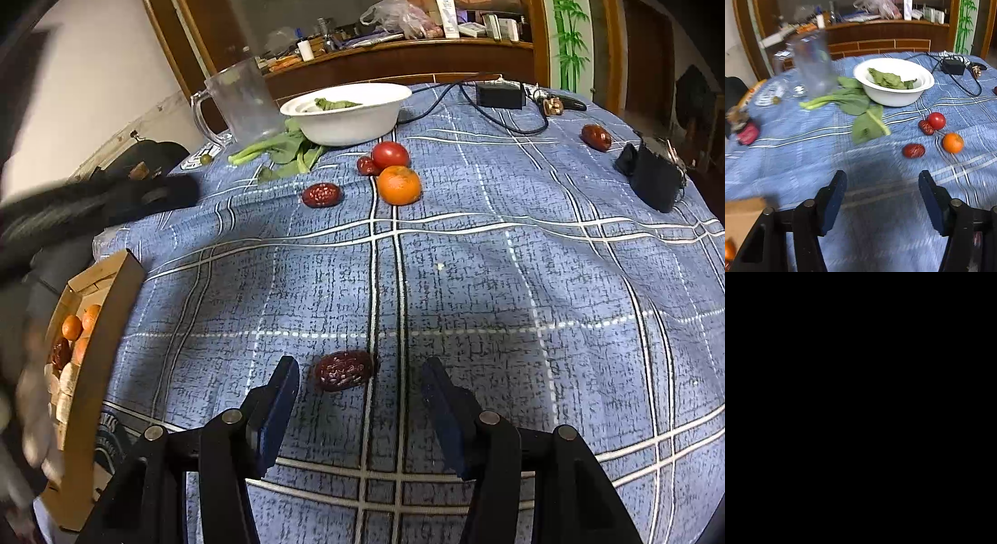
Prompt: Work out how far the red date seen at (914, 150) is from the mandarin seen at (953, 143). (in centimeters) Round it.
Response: 6 cm

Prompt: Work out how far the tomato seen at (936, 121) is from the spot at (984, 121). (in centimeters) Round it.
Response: 12 cm

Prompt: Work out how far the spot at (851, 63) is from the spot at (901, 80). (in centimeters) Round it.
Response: 20 cm

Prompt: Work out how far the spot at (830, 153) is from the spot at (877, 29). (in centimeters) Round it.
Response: 70 cm

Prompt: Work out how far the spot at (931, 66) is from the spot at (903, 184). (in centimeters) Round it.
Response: 36 cm

